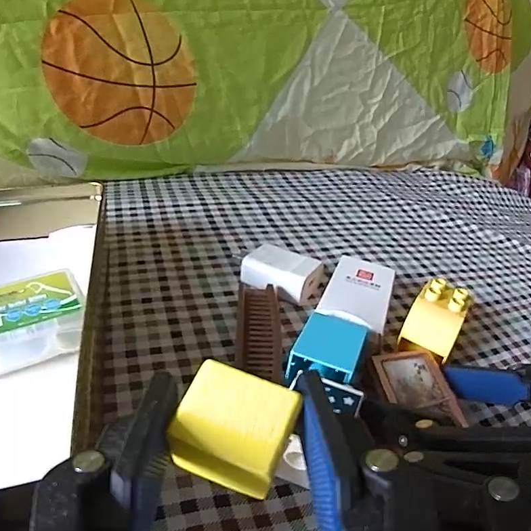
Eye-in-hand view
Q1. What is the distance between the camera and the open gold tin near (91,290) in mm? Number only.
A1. 189

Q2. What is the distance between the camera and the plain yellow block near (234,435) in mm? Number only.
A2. 96

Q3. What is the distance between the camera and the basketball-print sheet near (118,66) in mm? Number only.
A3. 346

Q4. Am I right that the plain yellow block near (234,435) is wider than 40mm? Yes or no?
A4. No

